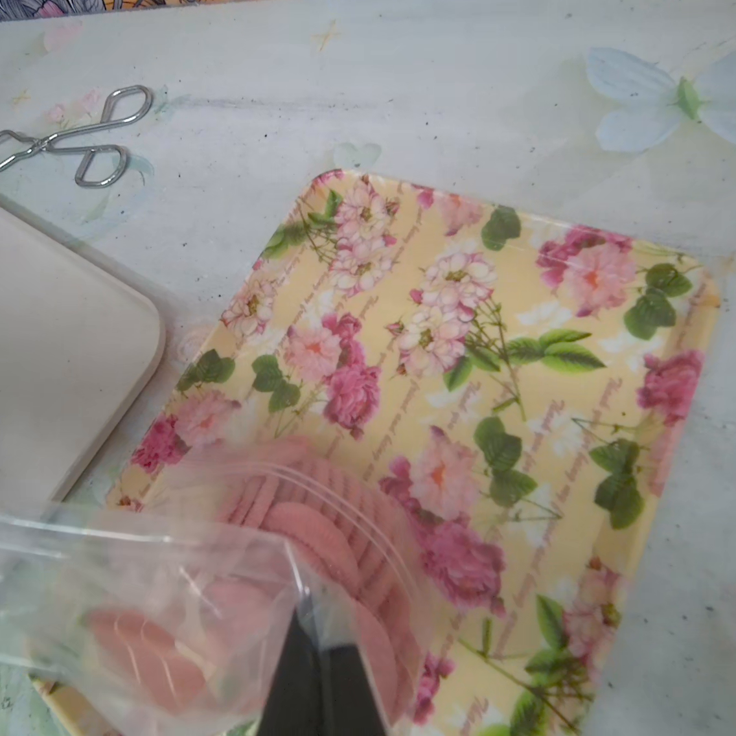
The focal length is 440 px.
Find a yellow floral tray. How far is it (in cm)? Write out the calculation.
Position in the image: (475, 345)
Edge pixels: (184, 374), (649, 526)
Apparent size = sqrt((649 - 184)**2 + (526 - 374)**2) = 489 px
Physical size ~ 21.9 cm
Distance from the camera = focal length * physical size / apparent size = 440 * 21.9 / 489 = 19.7 cm
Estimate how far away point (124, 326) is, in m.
0.284
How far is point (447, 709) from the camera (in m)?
0.165
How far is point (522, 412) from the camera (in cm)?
19.9
